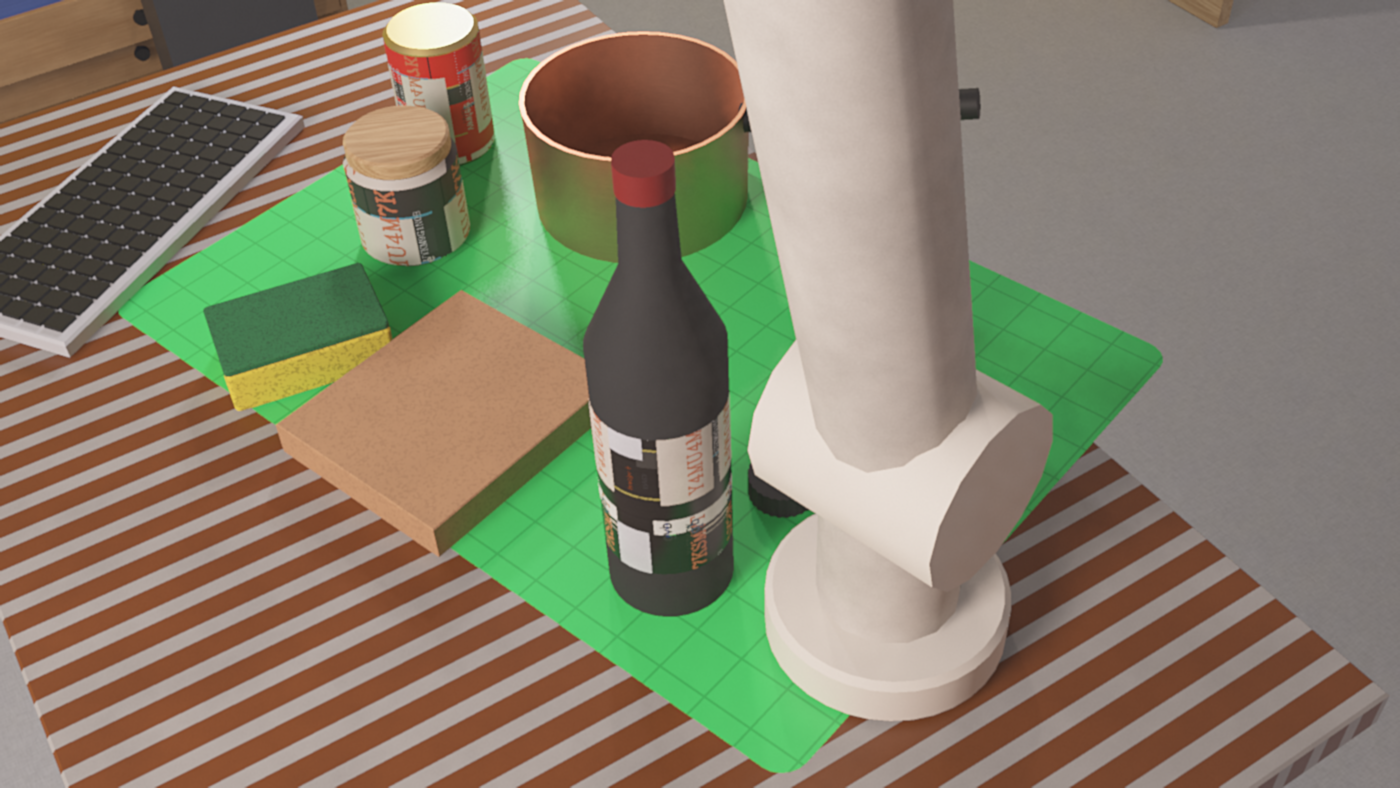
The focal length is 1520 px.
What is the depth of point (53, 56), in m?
2.498
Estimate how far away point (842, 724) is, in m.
0.838
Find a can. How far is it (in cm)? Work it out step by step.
Location: (443, 72)
Opposite edges: (394, 92), (486, 78)
Size in pixels = sqrt((486 - 394)**2 + (92 - 78)**2) = 93 px
Actual size ~ 7.2 cm
Depth = focal length * actual size / size in pixels = 1520 * 7.2 / 93 = 117.7 cm
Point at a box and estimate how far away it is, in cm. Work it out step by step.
Location: (444, 420)
Opposite edges: (351, 496), (541, 335)
Size in pixels = sqrt((541 - 351)**2 + (496 - 335)**2) = 249 px
Actual size ~ 17.1 cm
Depth = focal length * actual size / size in pixels = 1520 * 17.1 / 249 = 104.4 cm
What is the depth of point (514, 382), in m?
1.003
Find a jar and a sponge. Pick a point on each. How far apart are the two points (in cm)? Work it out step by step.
Jar: at (405, 185), depth ~ 107.9 cm
Sponge: at (297, 334), depth ~ 102.6 cm
Difference across the image ~ 12.5 cm
Depth difference = 107.9 - 102.6 = 5.3 cm
Straight-line distance = sqrt(difference across the image**2 + depth difference**2) = sqrt(12.5**2 + 5.3**2) = 13.6 cm
